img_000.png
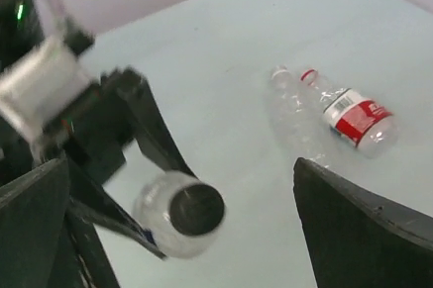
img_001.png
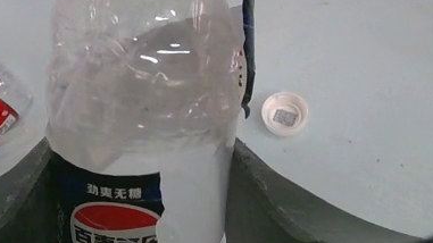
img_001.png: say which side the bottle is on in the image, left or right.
left
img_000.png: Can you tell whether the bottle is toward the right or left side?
right
